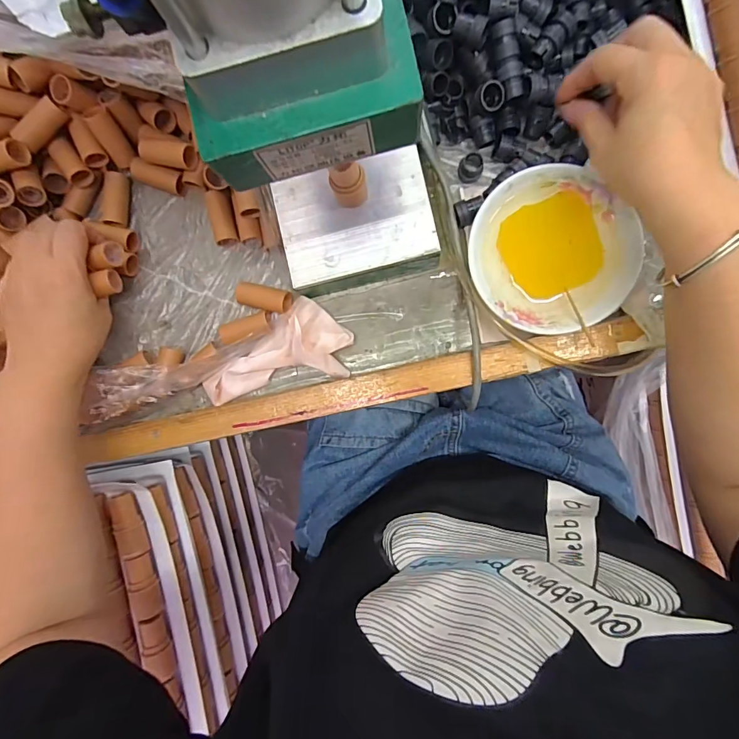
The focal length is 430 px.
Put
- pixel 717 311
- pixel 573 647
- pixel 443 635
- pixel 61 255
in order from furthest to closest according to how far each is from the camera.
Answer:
pixel 61 255, pixel 717 311, pixel 443 635, pixel 573 647

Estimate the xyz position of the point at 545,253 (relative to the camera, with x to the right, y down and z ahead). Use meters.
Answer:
(0.146, -0.097, 0.361)

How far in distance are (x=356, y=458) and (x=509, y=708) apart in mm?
290

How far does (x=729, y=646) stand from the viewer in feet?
0.602

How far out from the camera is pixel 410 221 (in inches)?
13.36

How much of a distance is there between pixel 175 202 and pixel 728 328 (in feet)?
1.458

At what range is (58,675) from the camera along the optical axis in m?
0.243

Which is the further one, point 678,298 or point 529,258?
point 529,258

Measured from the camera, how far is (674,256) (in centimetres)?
27.2

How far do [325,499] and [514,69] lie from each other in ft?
1.408

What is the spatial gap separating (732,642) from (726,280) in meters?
0.195

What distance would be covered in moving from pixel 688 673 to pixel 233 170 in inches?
11.16

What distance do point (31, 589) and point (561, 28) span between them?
0.568 m

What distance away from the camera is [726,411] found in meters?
0.276

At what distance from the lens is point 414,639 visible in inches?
8.74

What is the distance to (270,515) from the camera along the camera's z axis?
64.0 cm

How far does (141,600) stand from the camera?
1.294 feet

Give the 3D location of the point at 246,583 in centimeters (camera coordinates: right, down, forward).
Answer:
(-15.4, 26.9, 54.6)

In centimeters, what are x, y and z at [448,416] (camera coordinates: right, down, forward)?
(8.0, 4.8, 44.3)

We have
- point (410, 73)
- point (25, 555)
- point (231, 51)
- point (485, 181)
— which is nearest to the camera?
point (231, 51)

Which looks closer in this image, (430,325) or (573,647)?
(573,647)

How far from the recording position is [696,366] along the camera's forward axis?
11.26 inches

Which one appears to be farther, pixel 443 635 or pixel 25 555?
pixel 25 555
